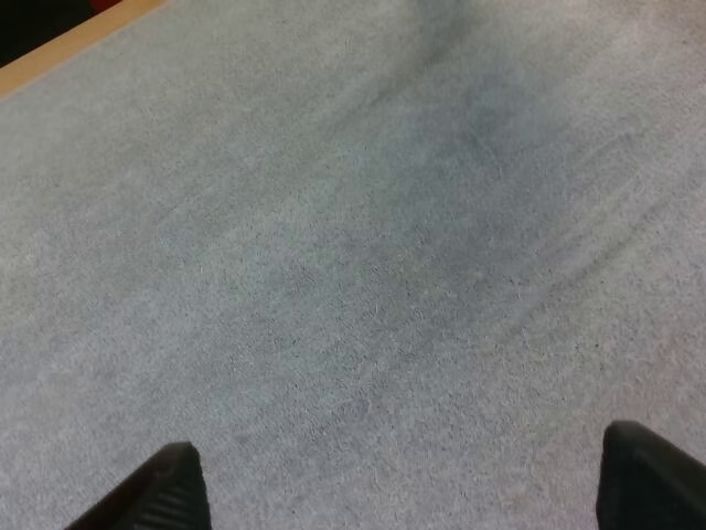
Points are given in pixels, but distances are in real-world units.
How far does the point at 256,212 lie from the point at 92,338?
5.48 inches

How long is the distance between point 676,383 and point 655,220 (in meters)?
0.123

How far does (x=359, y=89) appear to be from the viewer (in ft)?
1.795

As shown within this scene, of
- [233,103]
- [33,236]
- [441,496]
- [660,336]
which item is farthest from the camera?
[233,103]

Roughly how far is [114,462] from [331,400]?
0.429 feet

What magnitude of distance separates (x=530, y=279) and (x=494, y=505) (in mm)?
151

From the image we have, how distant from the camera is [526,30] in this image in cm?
58.1

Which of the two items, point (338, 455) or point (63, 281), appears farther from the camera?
point (63, 281)

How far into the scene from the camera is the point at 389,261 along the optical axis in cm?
46.2

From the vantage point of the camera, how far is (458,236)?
1.546 ft

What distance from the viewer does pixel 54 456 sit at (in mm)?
397

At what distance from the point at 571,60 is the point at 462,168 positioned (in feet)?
0.494

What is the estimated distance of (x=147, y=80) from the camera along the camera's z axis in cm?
55.8

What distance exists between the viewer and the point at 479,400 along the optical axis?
1.344ft

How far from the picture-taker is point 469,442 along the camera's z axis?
396 mm

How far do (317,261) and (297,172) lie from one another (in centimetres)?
8.1

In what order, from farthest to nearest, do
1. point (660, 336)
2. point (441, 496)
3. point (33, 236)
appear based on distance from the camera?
point (33, 236) → point (660, 336) → point (441, 496)

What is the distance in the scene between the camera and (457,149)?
51.2cm

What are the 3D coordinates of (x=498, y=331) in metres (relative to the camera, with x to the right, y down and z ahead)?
(0.084, 0.035, 0.433)

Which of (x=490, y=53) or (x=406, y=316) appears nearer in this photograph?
(x=406, y=316)

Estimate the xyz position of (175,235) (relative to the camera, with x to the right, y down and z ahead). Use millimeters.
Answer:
(-135, -29, 478)

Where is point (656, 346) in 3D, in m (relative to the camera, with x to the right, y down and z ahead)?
(0.183, 0.044, 0.427)

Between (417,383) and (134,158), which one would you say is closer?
(417,383)
